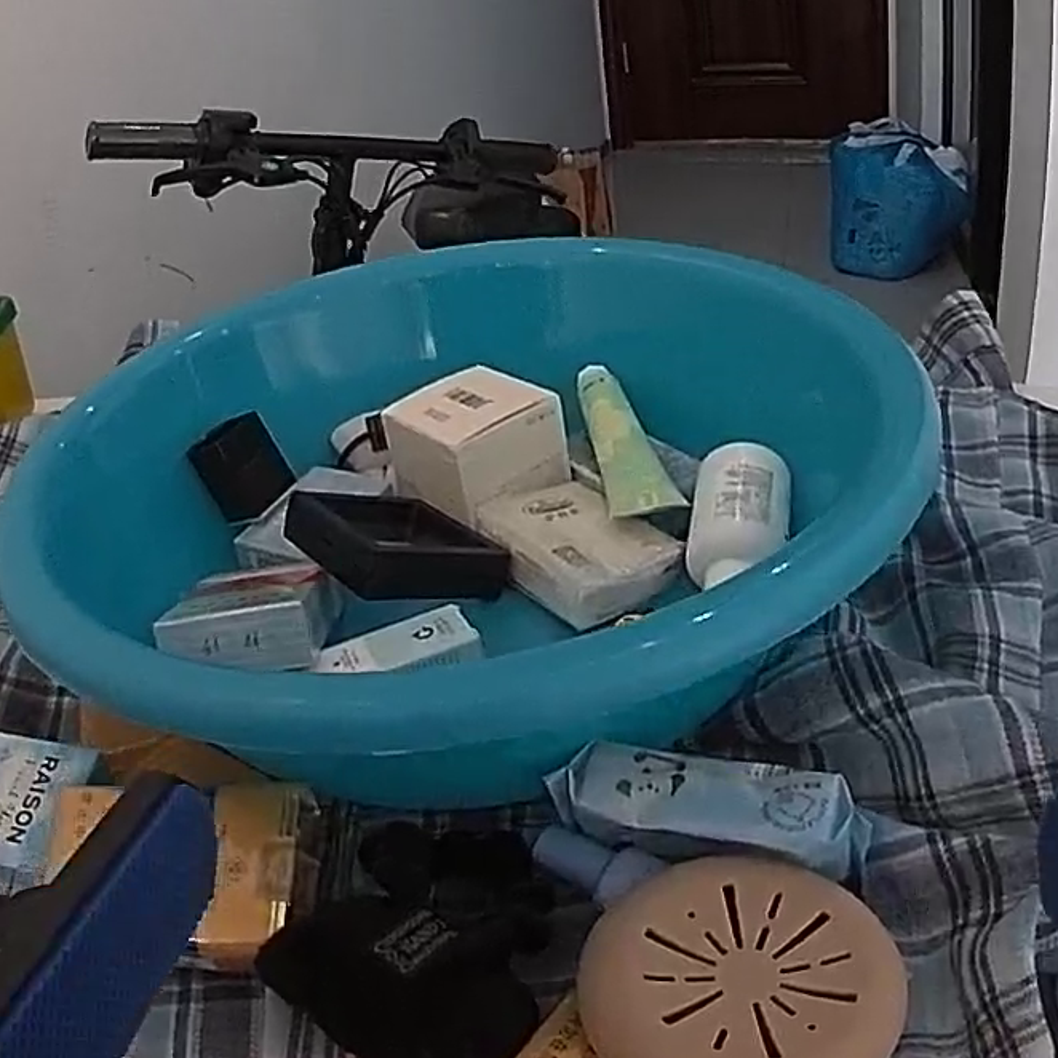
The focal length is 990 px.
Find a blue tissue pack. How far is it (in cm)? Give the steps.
Location: (672, 804)
Opposite edges: (703, 856), (716, 759)
Span in pixels = √((716 - 703)² + (856 - 759)²) = 98 px
Real span ≈ 2.7 cm
Distance = focal length × real span / span in pixels = 990 × 2.7 / 98 = 27.3 cm
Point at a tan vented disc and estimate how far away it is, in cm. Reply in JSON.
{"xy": [743, 993], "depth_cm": 21.4}
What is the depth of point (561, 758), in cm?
27.0
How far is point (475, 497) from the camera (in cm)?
41.1
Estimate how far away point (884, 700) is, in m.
0.28
